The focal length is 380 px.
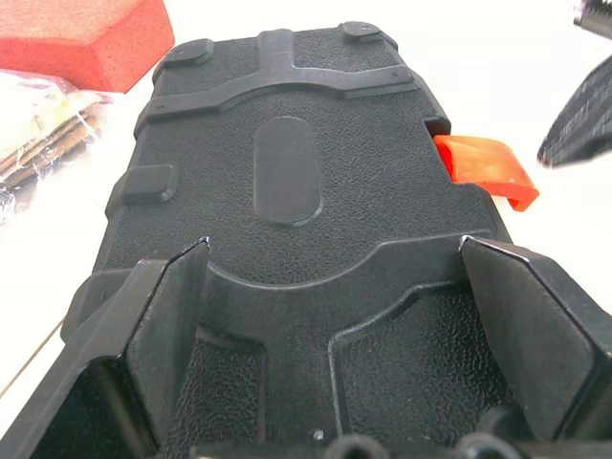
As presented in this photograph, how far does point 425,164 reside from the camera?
0.128m

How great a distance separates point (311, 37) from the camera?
0.649 feet

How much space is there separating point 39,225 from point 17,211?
0.054 ft

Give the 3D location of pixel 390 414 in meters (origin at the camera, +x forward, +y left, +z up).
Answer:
(0.084, -0.019, -0.041)

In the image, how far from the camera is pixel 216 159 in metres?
0.142

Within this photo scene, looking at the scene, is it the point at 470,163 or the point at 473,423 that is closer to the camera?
the point at 473,423

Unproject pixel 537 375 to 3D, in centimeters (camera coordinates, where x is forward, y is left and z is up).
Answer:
(6.9, -4.3, -2.7)

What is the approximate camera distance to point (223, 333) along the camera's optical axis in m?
0.096

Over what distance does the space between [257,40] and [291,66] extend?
0.139ft

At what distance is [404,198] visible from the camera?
119mm

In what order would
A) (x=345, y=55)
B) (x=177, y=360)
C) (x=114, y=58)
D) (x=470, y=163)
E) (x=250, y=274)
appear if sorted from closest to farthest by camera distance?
1. (x=177, y=360)
2. (x=250, y=274)
3. (x=470, y=163)
4. (x=345, y=55)
5. (x=114, y=58)

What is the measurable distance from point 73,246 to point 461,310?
0.182m

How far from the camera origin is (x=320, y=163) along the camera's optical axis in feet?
0.437

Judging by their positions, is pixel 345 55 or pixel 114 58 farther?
pixel 114 58

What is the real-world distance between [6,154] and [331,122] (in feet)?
0.634

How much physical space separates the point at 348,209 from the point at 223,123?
72 mm

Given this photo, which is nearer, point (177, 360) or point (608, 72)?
point (177, 360)

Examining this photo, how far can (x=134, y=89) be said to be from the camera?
0.285m

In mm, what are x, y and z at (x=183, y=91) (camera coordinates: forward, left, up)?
(177, 58, 66)

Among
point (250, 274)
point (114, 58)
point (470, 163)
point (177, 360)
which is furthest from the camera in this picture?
point (114, 58)

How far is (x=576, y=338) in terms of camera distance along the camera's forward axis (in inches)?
2.38

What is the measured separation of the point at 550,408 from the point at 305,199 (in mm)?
83

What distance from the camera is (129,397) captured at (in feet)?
0.197
